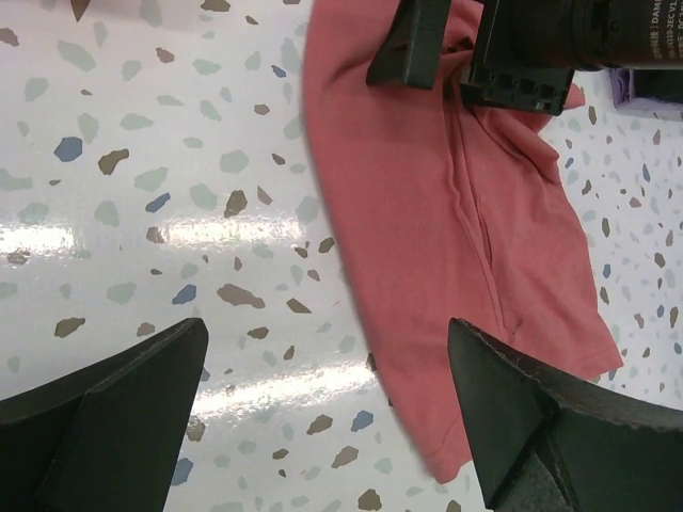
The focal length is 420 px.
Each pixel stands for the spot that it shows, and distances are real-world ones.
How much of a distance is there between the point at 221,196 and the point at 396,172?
0.131m

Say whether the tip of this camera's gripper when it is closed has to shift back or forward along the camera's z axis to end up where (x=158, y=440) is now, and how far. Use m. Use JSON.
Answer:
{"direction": "back", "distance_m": 0.039}

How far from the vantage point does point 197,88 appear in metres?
0.263

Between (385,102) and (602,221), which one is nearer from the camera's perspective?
(385,102)

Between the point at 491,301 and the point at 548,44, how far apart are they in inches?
7.93

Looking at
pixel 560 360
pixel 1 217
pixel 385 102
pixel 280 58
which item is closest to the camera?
pixel 1 217

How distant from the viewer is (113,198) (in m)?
0.238

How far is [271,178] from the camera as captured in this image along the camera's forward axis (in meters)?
0.279

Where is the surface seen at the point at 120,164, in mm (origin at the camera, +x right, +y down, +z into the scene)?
(-133, -55, 241)

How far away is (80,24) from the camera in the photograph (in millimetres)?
238

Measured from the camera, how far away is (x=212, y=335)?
25.6cm

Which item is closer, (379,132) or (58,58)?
(58,58)

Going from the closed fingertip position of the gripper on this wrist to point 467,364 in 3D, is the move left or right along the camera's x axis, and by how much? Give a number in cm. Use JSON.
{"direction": "right", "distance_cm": 4.4}

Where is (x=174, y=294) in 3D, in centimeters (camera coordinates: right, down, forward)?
(-10.4, 2.1, 24.8)

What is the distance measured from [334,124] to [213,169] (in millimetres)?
91

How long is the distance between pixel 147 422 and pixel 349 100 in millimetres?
258

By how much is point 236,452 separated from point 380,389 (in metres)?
0.106

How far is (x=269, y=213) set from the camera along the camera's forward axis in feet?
0.910

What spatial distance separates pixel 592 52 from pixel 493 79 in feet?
0.173

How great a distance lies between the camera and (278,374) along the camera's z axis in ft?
0.888

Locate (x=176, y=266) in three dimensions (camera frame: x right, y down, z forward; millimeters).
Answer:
(-104, 4, 250)

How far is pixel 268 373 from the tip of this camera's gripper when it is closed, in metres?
0.137

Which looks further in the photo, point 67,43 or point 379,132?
point 379,132

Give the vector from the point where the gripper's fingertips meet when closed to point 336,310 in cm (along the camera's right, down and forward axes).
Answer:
(0.0, 1.2, 14.4)

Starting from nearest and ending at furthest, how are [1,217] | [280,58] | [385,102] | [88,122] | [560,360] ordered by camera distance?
[1,217], [88,122], [280,58], [385,102], [560,360]

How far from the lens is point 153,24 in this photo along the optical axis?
0.836 feet

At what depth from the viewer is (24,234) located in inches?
8.62
